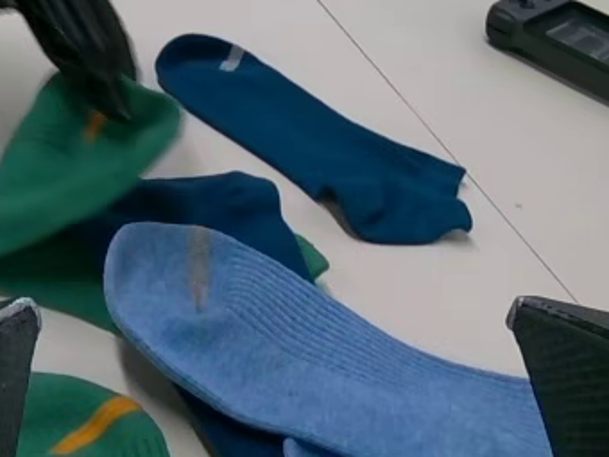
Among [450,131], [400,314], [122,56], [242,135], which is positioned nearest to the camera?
[122,56]

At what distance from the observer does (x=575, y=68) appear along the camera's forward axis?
579 millimetres

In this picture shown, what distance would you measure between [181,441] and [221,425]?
0.047 ft

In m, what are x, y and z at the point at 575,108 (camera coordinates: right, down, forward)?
(0.202, -0.090, 0.557)

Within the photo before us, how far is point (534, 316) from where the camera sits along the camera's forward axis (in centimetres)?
10.2

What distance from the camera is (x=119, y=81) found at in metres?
0.265

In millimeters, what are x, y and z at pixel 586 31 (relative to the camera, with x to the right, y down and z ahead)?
(228, -161, 606)

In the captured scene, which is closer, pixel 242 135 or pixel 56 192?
pixel 56 192

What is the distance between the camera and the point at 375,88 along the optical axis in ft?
1.607

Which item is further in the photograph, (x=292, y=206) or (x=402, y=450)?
(x=292, y=206)

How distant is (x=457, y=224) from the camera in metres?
0.368

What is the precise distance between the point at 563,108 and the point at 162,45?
11.92 inches

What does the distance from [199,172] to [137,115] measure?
9.0cm

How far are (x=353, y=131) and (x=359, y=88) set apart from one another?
0.229 feet

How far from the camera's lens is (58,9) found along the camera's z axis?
0.258 m

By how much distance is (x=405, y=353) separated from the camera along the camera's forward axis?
282mm

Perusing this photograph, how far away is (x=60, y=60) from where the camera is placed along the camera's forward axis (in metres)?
0.265

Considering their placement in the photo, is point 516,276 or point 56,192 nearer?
point 56,192

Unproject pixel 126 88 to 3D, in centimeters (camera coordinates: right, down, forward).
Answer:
(-7.0, -5.4, 26.8)

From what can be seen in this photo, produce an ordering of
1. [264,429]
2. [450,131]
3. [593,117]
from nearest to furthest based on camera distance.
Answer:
1. [264,429]
2. [450,131]
3. [593,117]

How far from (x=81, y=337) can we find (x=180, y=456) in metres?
0.060

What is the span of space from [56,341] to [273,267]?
0.090 meters

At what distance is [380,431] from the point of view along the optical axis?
238 millimetres
